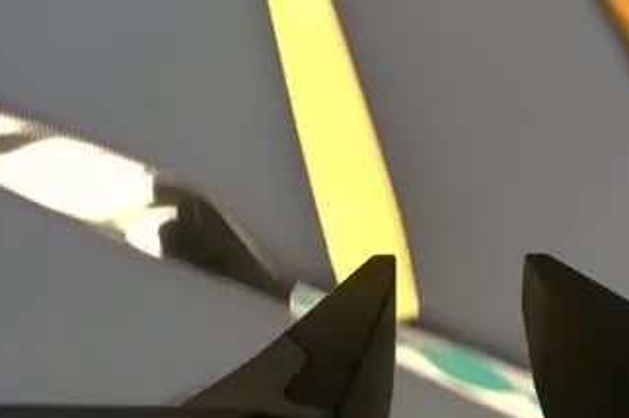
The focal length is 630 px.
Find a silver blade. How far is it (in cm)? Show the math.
Position in the image: (78, 179)
Edges: (56, 212), (89, 141)
Apparent size = sqrt((89 - 56)^2 + (212 - 141)^2) = 78 px
Actual size ≈ 2.0 cm
Depth = focal length * actual size / apparent size = 630 * 2.0 / 78 = 16.2 cm
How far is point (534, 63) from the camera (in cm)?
16.1
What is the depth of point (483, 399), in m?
0.19
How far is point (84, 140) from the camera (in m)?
0.15
